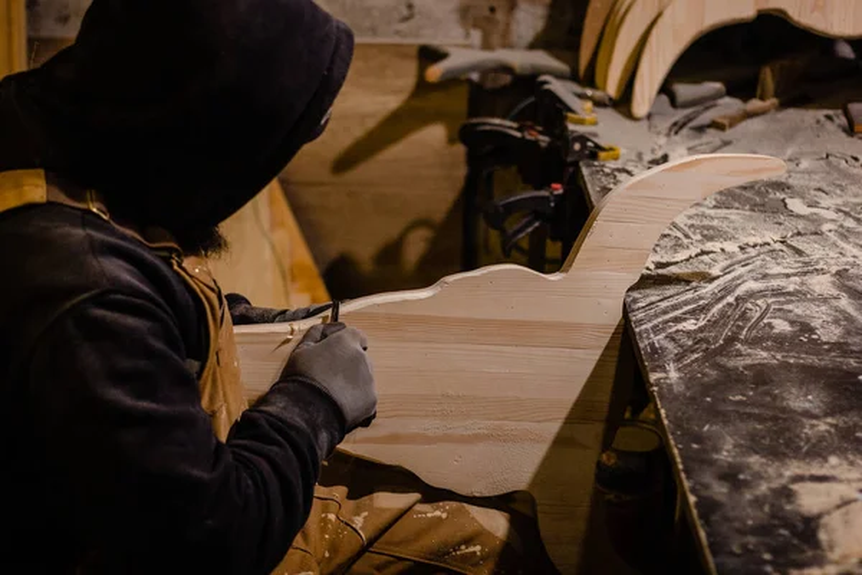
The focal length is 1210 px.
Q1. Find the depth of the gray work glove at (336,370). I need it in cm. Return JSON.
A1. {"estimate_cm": 126.7}

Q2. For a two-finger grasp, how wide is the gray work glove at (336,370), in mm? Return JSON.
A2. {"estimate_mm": 115}

